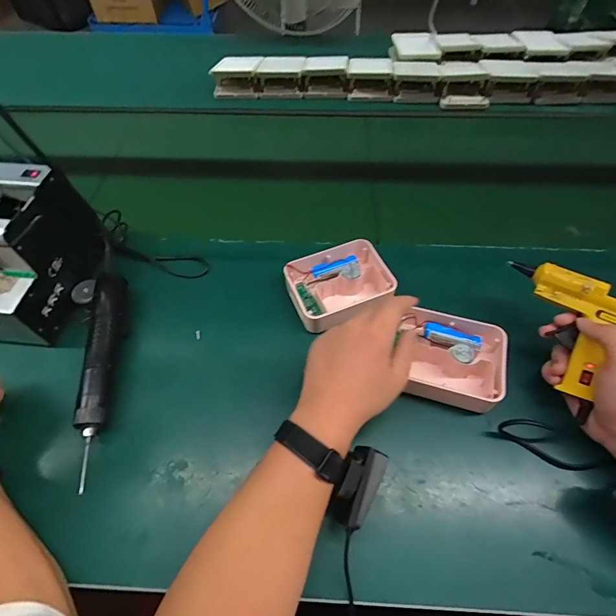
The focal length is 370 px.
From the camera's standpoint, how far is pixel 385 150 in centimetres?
94.4

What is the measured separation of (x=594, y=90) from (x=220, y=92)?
0.796 meters

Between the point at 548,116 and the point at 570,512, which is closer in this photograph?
the point at 570,512

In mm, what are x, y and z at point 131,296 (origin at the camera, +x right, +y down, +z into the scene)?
(-242, -16, 512)

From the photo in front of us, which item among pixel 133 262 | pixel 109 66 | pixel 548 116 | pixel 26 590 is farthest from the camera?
pixel 109 66

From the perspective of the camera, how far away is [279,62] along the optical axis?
2.950ft

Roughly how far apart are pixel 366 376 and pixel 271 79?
2.627 feet

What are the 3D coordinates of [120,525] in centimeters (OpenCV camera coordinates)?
(-18.8, 21.8, 37.3)

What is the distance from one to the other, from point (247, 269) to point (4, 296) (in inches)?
11.33

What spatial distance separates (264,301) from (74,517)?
0.312 meters

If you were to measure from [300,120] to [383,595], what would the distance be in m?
0.879

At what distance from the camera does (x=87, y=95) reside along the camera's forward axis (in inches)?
39.39

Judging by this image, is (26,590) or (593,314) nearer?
(26,590)

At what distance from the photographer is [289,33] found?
1.175 meters

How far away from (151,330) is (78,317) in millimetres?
106

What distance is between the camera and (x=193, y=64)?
96.4cm

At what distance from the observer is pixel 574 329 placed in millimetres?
405

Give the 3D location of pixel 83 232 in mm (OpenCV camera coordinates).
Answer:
(-294, -99, 490)

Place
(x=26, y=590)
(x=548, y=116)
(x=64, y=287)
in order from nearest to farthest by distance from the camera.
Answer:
1. (x=26, y=590)
2. (x=64, y=287)
3. (x=548, y=116)

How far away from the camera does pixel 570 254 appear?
1.850ft

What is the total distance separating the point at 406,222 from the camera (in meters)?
1.046

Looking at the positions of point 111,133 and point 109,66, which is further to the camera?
point 109,66

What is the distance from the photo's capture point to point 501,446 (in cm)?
41.0
